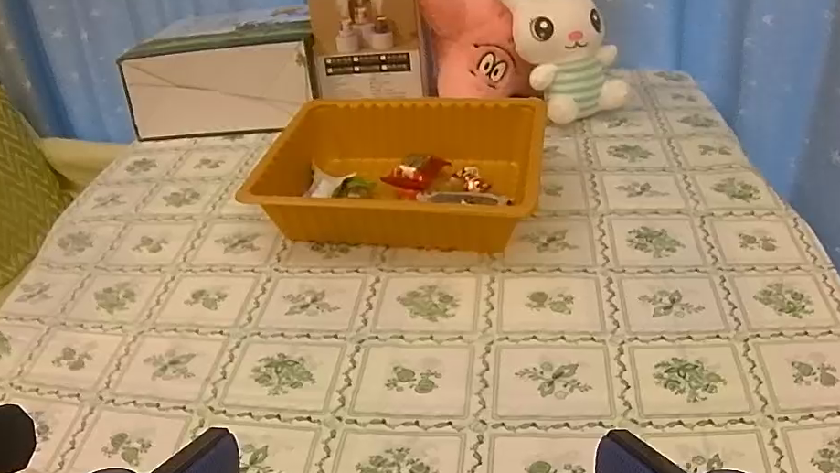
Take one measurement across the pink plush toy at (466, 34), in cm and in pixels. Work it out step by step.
Physical size ≈ 9.9 cm
Endpoints: (435, 41), (512, 26)
Size in pixels = sqrt((512 - 435)^2 + (41 - 26)^2) = 78 px
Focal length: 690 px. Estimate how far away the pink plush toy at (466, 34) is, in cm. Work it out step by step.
Distance from the camera = focal length * physical size / size in pixels = 690 * 9.9 / 78 = 87.6 cm
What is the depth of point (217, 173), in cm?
80.4
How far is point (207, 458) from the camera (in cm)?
11.6
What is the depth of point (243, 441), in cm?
46.7
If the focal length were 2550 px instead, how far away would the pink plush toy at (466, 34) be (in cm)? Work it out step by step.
Distance from the camera = focal length * physical size / size in pixels = 2550 * 9.9 / 78 = 323.7 cm
